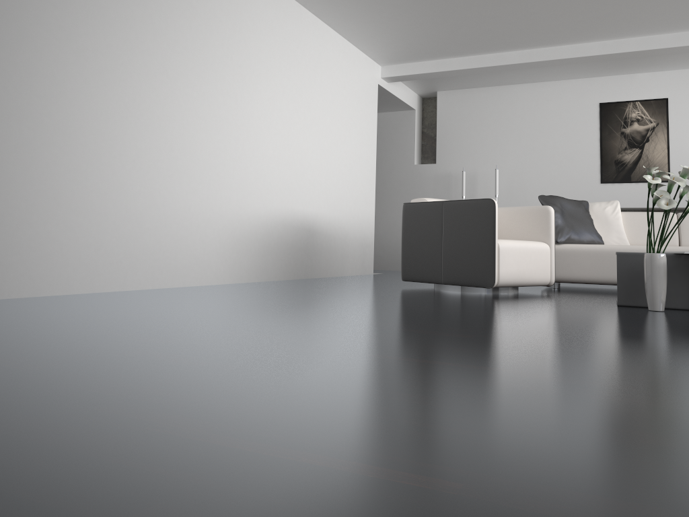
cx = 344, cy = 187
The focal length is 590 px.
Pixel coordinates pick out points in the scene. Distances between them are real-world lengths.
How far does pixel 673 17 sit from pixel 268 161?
395 cm

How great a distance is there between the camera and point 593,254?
16.1 feet

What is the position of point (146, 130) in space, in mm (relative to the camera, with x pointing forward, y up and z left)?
(3662, 349, 1225)

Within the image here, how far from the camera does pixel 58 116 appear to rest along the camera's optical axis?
10.2 feet

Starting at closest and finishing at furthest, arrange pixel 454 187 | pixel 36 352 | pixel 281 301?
pixel 36 352 < pixel 281 301 < pixel 454 187

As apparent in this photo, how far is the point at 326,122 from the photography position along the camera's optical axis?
587 centimetres

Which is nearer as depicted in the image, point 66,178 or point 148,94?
point 66,178

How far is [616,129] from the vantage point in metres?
7.21

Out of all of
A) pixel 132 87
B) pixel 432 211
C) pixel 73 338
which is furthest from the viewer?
pixel 432 211

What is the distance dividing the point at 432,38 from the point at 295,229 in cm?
254

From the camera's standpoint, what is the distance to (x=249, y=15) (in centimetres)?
469

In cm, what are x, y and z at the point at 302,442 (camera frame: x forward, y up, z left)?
(87, -38, 6)

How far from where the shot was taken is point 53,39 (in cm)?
308

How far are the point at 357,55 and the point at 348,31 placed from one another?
0.53 metres

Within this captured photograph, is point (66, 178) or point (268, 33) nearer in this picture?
point (66, 178)

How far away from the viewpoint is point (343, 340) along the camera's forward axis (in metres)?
1.85

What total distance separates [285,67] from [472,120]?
3603 mm

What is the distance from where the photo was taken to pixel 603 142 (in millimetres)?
7254

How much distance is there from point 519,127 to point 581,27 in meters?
2.10

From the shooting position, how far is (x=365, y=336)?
196cm

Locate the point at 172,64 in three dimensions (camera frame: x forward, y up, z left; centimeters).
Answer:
(389, 81, 113)

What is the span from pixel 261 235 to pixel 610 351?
10.9ft

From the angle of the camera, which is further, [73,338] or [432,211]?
[432,211]
